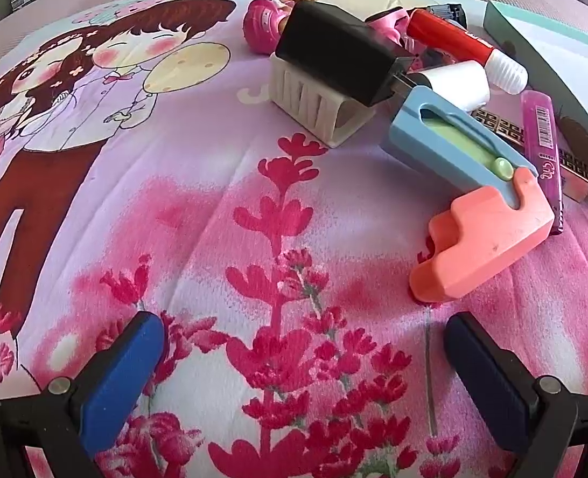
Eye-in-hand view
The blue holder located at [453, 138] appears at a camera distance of 12 cm.
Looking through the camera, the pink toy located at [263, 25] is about 18 cm away.
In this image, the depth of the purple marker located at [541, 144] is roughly 12 cm.
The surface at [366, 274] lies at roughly 12 cm from the camera.
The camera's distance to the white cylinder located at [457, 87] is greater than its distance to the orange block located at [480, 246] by 3 cm.
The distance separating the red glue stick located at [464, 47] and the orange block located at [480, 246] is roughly 12 cm.
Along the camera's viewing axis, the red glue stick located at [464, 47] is 14 cm out.
